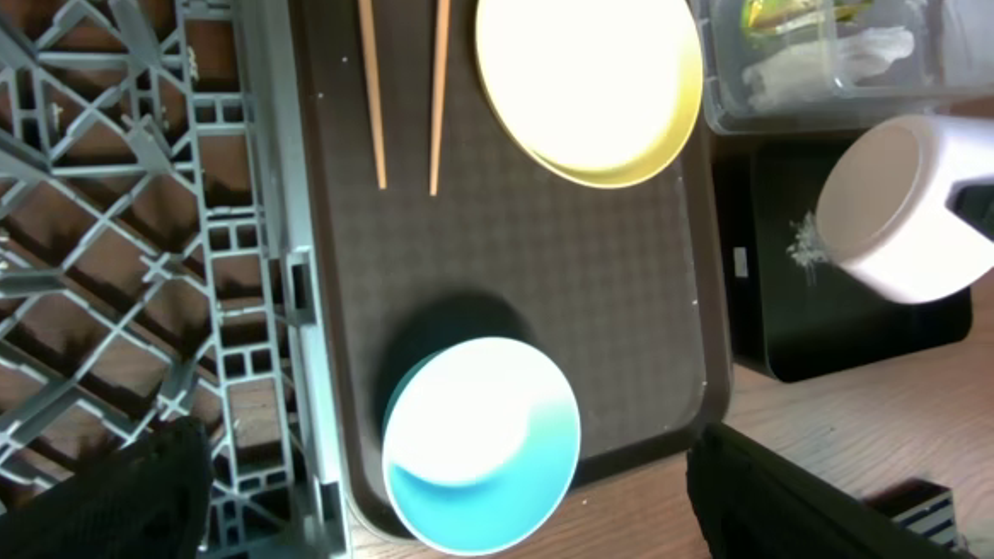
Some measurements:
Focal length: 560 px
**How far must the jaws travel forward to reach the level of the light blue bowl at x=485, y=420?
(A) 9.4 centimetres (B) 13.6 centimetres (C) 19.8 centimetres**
C

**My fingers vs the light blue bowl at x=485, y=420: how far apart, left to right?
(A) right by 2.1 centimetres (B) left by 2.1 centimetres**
A

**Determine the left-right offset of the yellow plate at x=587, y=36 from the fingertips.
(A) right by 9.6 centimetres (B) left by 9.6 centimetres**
A

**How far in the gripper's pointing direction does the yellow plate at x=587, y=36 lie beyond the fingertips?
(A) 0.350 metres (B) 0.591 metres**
A

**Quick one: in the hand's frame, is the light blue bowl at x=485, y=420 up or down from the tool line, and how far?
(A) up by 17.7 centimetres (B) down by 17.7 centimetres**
B

